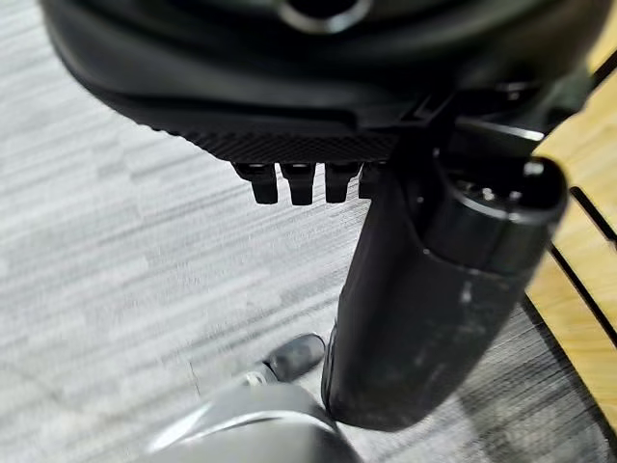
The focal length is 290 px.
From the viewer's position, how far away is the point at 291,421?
0.16m

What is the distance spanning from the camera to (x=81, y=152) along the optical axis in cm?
71.8

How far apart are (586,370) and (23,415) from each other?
0.99 metres

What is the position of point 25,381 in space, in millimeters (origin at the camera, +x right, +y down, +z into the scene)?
(-552, 261, 538)

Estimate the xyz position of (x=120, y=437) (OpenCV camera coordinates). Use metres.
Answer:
(-0.356, 0.345, 0.514)

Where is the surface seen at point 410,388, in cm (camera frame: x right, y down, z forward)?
(2.2, 3.6, 7.2)

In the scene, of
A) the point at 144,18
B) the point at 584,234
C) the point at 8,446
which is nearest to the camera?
the point at 144,18

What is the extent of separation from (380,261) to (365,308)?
0.50 inches

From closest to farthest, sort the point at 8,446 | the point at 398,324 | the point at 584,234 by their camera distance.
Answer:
the point at 398,324
the point at 584,234
the point at 8,446

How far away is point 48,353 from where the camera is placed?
1.825 feet

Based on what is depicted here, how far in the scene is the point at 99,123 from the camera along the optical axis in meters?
0.75

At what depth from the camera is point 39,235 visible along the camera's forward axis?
25.12 inches

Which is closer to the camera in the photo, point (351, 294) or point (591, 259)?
point (351, 294)

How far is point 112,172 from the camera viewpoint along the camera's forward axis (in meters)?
0.70

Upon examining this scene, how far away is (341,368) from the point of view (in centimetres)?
8.2

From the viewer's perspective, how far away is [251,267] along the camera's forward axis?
62.0 centimetres

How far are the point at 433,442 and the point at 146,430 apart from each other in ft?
1.69

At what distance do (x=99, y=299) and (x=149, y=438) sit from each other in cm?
28.2

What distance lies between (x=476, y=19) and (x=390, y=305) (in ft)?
0.16

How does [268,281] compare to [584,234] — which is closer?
[584,234]

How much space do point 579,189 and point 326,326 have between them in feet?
1.46

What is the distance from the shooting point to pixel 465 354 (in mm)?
62

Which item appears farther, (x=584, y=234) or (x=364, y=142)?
(x=584, y=234)
